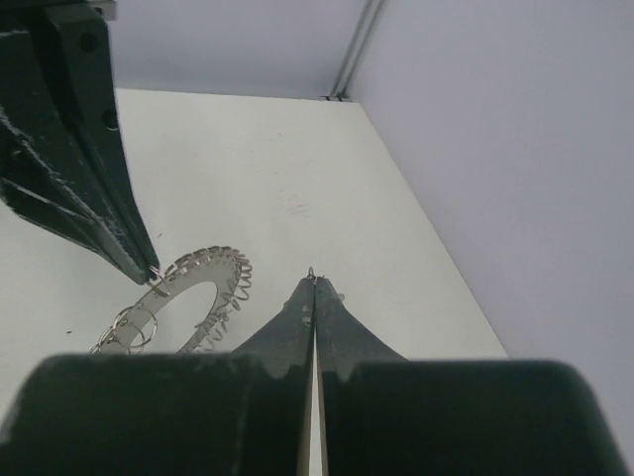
<question>Farther one, the surface at (81, 350) or the surface at (142, 168)? Answer in a sentence.</question>
<answer>Given the surface at (81, 350) and the surface at (142, 168), the farther one from the lens is the surface at (142, 168).</answer>
<question>Estimate how far from the lens the surface at (611, 48) is. Answer in a sentence.</question>
<answer>Relative to the camera, the surface at (611, 48) sits at a depth of 39.7 centimetres.</answer>
<question>Find the depth of the surface at (54, 160). Answer in a sentence.</question>
<answer>The distance from the camera to the surface at (54, 160) is 15.8 centimetres.</answer>
<question>Estimate how far from the lens the surface at (232, 244) is. Answer in a sentence.</question>
<answer>The depth at the surface at (232, 244) is 50.9 centimetres.</answer>
<question>The surface at (232, 244) from the surface at (54, 160), distance? Answer in a sentence.</question>
<answer>Measured point to point, the surface at (232, 244) and the surface at (54, 160) are 35.2 centimetres apart.</answer>
<question>Find the distance between the surface at (562, 320) and the camera. Answer in a sentence.</question>
<answer>Relative to the camera, the surface at (562, 320) sits at a depth of 47.3 centimetres.</answer>
